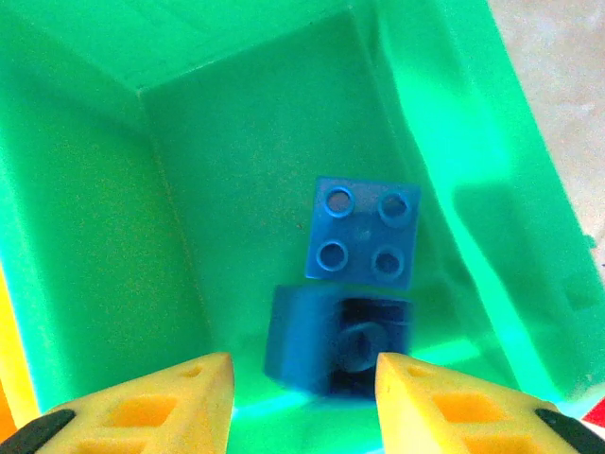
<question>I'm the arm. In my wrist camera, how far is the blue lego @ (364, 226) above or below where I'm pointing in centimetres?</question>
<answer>up: 2.5 cm</answer>
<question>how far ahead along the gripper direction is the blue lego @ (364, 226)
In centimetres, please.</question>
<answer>3.2 cm</answer>
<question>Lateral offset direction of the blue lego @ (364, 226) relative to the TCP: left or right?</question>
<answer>right</answer>
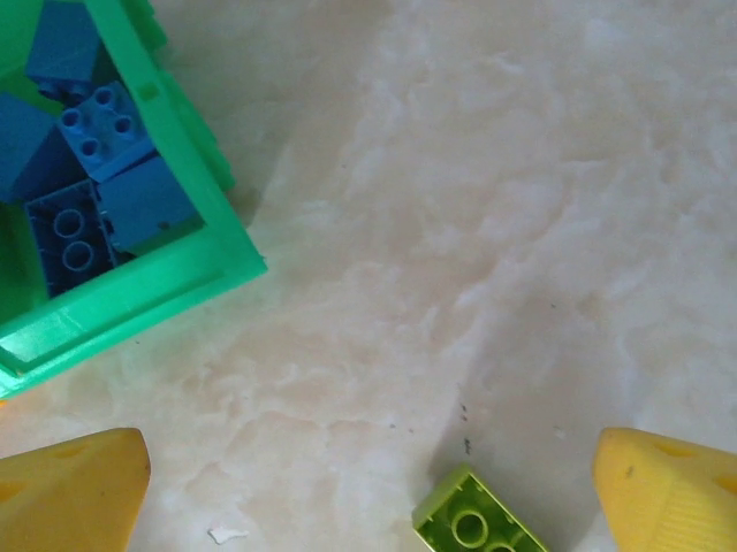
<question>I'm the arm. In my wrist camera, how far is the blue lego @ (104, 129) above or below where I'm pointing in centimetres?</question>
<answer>up: 4.8 cm</answer>
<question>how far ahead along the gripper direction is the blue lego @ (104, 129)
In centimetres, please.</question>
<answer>12.6 cm</answer>
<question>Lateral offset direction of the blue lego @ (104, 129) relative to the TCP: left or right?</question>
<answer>left</answer>
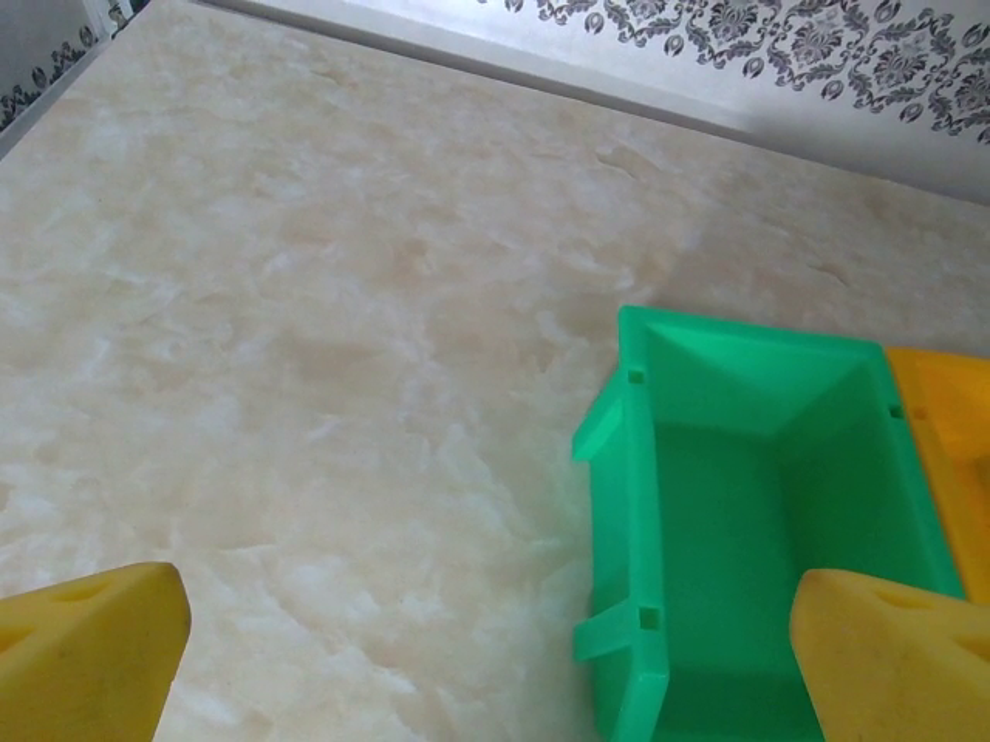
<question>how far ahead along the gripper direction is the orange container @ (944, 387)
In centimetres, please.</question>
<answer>17.7 cm</answer>
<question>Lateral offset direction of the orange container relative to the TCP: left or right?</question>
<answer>right</answer>
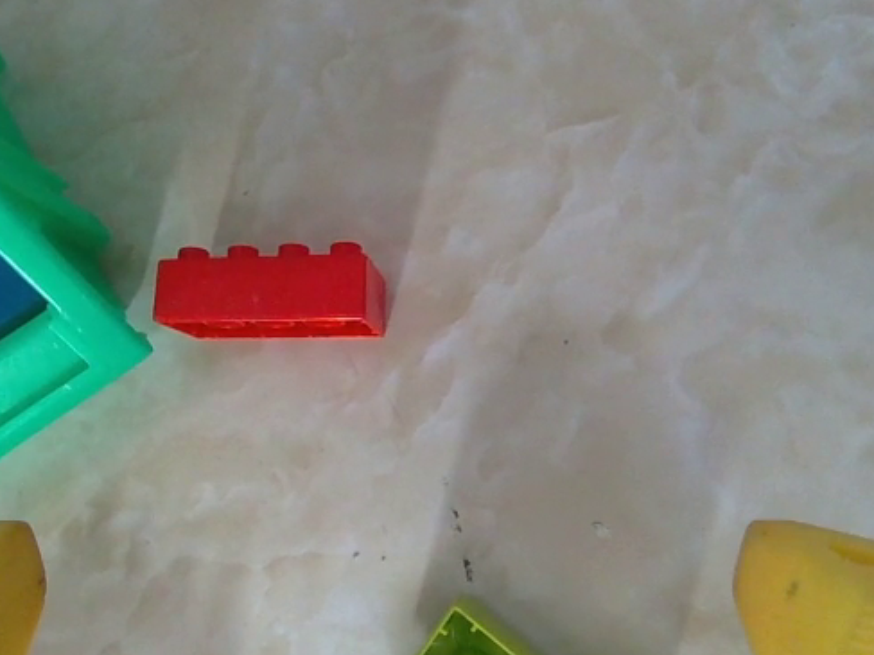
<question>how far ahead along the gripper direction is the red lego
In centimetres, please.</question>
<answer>11.2 cm</answer>
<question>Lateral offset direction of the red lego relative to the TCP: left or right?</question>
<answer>left</answer>
